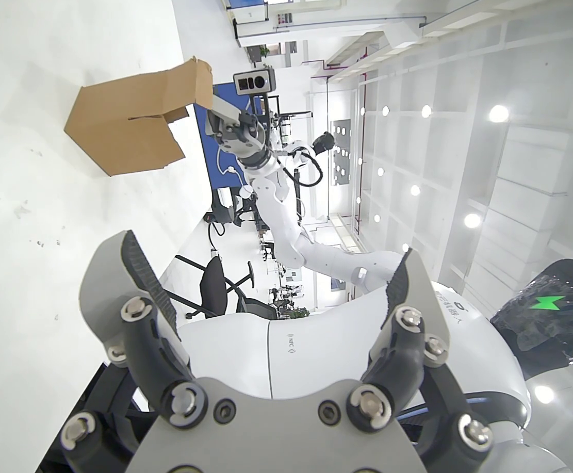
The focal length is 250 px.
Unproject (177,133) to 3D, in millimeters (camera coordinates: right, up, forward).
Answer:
(-268, 253, 591)

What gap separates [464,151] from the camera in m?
3.96

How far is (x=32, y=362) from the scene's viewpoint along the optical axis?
0.641 feet

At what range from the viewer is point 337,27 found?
15.071 feet

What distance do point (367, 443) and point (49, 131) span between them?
1.186 feet

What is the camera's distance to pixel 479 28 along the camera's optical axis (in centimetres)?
348.1

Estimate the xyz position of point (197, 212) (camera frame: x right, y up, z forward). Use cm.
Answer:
(-25.3, 6.9, 68.9)

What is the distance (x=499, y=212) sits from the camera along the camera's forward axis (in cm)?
377.3

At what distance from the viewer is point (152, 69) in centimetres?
48.7

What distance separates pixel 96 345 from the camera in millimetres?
277

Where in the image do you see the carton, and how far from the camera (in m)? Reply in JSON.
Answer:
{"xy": [124, 126], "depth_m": 0.267}

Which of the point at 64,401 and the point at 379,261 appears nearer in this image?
the point at 64,401

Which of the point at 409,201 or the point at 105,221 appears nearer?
the point at 105,221

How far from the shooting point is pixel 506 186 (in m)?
3.63

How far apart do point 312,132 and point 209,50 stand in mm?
3299

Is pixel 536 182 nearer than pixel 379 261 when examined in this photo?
No

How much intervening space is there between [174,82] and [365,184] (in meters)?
6.79

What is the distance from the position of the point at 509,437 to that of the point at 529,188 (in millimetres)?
4358
